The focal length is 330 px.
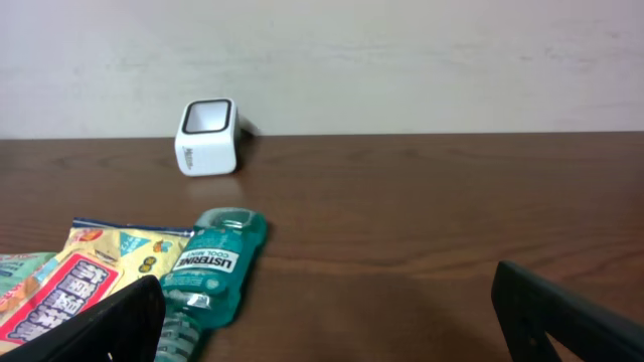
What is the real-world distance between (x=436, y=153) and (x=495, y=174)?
0.095 m

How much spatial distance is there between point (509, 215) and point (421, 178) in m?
0.122

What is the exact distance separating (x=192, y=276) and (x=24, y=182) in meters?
0.445

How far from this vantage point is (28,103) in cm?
64.2

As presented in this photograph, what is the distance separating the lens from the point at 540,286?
0.248 ft

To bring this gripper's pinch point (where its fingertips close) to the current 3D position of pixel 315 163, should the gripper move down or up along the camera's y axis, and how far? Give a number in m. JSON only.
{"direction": "up", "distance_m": 0.061}

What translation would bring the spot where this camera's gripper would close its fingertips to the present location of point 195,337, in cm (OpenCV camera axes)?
(-9.4, 8.6, 15.4)

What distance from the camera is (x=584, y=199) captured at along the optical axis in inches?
15.80

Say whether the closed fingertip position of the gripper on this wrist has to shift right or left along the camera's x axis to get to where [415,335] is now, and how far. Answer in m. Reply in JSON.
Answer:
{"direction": "right", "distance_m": 0.077}

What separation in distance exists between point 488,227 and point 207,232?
30.4cm

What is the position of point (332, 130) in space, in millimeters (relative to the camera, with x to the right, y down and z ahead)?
(25, -91, 604)

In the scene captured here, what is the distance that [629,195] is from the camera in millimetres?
405

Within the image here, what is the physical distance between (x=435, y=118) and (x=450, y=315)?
38.4 cm

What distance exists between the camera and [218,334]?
271mm

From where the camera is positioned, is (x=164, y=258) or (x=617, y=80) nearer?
(x=164, y=258)

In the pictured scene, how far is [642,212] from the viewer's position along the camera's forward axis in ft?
1.232

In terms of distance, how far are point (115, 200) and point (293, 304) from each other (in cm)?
31.8

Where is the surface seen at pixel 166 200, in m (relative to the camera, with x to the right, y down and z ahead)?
(-0.211, 0.029, 0.450)

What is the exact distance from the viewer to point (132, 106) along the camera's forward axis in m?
0.621

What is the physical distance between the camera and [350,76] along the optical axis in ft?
1.807

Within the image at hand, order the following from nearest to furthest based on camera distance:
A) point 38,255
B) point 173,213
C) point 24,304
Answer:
point 24,304 < point 38,255 < point 173,213

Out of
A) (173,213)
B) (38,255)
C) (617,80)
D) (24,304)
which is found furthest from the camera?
(617,80)

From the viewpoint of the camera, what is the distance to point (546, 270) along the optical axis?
0.309 meters

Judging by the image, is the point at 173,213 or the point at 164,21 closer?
the point at 173,213

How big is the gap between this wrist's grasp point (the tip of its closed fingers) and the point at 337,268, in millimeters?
238

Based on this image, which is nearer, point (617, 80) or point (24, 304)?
point (24, 304)

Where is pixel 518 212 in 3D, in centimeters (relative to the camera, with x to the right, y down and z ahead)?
(23.8, 3.9, 38.6)
